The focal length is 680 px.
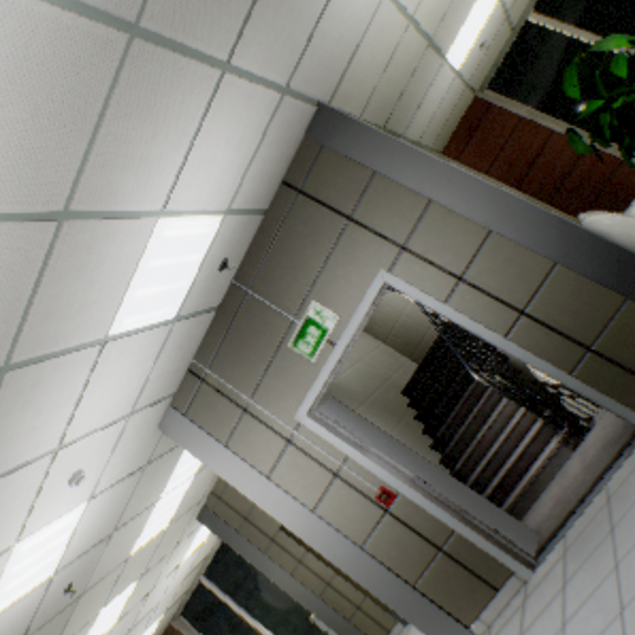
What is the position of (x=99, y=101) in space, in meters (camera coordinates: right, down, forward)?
(-1.07, -1.06, 3.17)

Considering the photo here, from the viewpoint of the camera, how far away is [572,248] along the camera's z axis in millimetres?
5353

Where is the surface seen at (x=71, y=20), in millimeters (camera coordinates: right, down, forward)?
(-1042, -1267, 2714)

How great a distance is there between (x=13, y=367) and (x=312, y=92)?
3200 mm

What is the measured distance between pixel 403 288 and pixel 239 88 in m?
2.19

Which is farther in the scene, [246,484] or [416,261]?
[246,484]

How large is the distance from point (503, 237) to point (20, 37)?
3943 mm

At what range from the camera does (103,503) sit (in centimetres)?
653

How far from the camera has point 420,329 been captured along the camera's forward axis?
39.7 ft

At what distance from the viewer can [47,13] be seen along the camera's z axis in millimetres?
2578

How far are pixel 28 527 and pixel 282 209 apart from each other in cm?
341

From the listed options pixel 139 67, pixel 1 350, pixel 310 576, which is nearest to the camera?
pixel 139 67

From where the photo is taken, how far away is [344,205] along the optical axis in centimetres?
583

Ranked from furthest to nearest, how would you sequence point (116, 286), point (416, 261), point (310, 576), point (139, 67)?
point (310, 576), point (416, 261), point (116, 286), point (139, 67)

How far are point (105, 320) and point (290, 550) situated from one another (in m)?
6.95

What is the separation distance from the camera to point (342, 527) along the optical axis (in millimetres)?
6251

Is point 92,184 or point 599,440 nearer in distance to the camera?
point 92,184

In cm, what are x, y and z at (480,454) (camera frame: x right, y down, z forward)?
(177, 157, 845)

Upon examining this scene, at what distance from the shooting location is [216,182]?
4825 mm

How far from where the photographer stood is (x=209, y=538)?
43.0 ft

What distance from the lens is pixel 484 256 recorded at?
556cm

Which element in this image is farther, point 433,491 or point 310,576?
point 310,576

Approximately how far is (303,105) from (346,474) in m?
3.15
